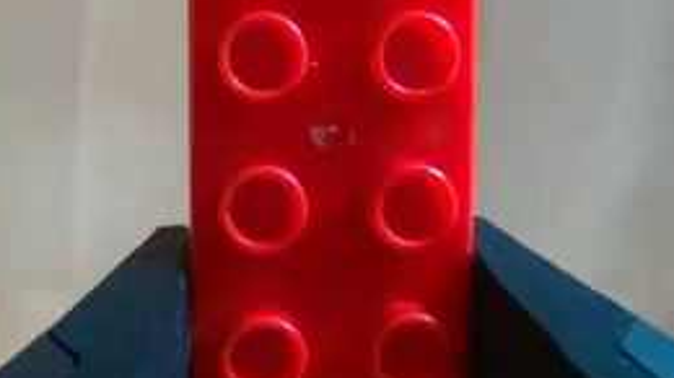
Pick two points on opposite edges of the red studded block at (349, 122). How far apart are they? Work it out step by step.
Real span ≈ 3.0 cm
Edges: (193, 122), (473, 122)
Span in the image = 473 − 193 = 280 px
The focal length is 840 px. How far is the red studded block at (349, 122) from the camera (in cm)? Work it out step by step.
Distance = focal length × real span / span in the image = 840 × 3.0 / 280 = 9.0 cm
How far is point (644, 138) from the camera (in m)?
0.21
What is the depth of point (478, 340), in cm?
8.5
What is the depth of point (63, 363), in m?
0.07
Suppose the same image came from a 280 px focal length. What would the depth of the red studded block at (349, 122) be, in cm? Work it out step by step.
Distance = focal length × real span / span in the image = 280 × 3.0 / 280 = 3.0 cm
